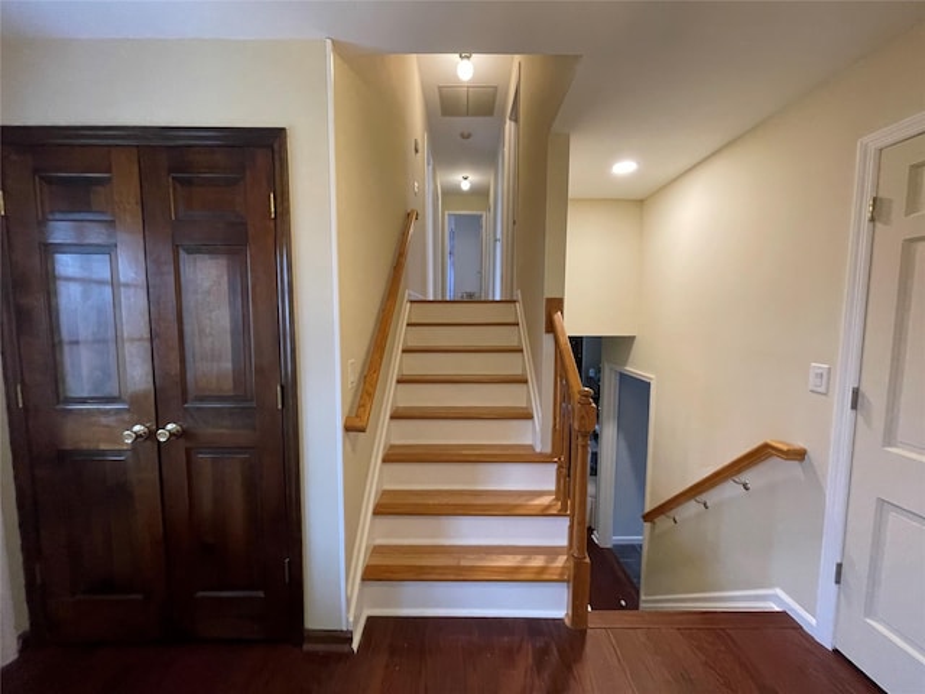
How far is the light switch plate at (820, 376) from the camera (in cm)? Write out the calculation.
Edges: (819, 363), (819, 394)
Actual size ~ 13.5 cm
Size in the image = 394 - 363 = 31 px
Focal length ~ 410 px
Depth = focal length * actual size / size in the image = 410 * 13.5 / 31 = 178.5 cm
